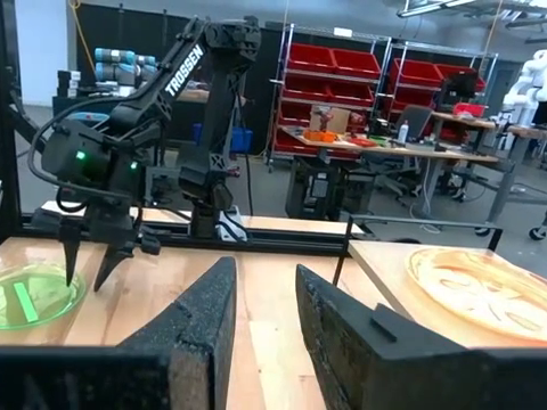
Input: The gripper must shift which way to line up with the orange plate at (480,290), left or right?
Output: right
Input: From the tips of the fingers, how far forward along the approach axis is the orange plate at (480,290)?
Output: 22.0 centimeters
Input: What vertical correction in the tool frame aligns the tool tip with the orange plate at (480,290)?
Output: 15.3 centimeters down
